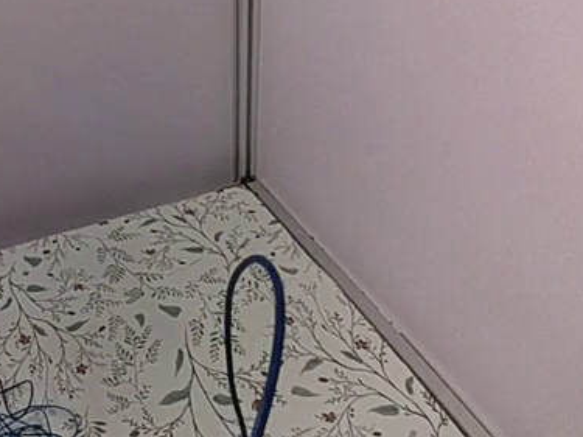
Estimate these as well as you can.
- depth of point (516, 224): 44.3 centimeters
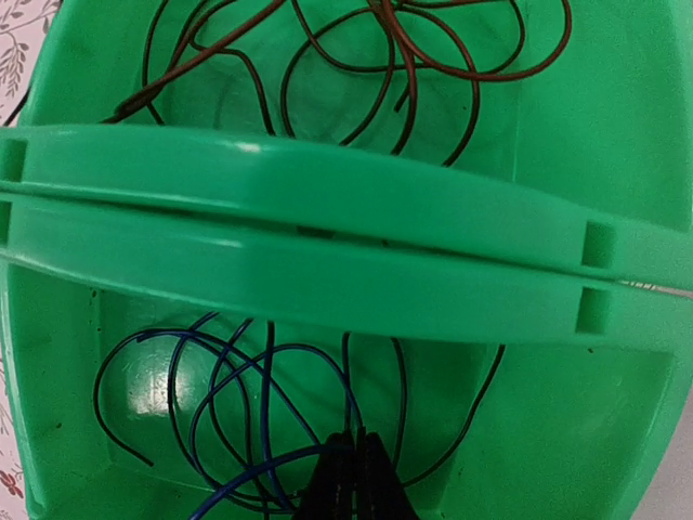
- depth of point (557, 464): 7.1 centimeters
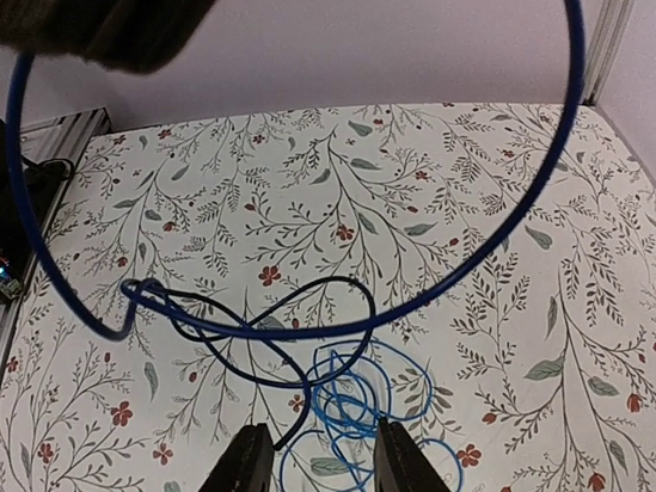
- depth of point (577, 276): 31.9 centimeters
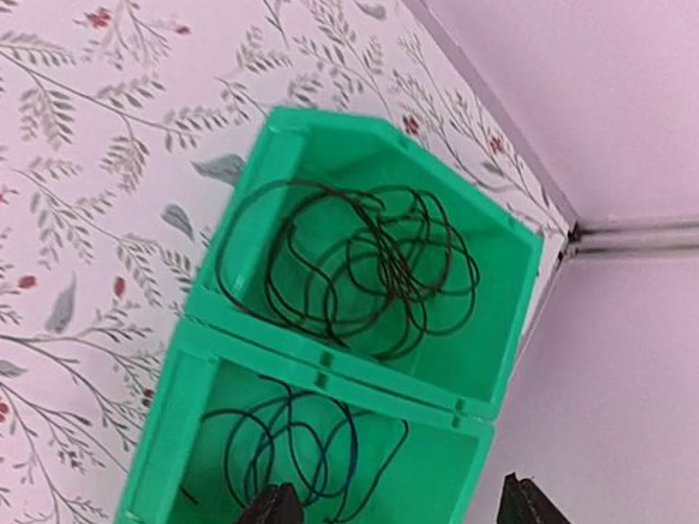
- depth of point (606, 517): 28.9 centimeters
